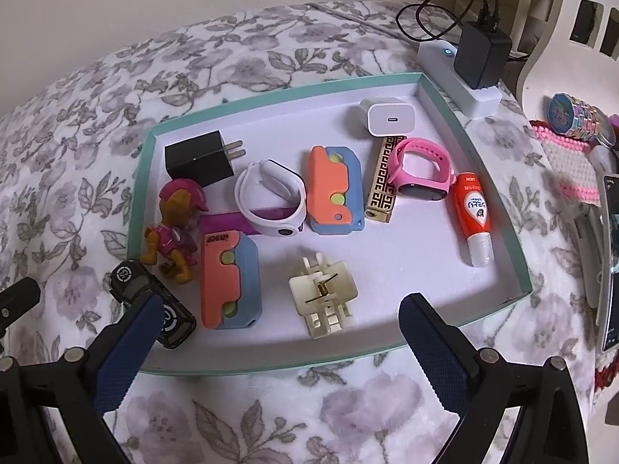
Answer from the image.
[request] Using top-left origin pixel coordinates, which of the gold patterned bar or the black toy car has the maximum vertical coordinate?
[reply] The black toy car
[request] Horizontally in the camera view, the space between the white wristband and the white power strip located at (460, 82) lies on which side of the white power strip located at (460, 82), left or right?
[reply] Left
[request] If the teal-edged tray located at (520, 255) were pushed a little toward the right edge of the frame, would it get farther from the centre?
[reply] Yes
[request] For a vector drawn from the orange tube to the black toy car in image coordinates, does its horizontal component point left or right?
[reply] Left
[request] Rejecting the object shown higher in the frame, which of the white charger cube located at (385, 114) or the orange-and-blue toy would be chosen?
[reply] The orange-and-blue toy
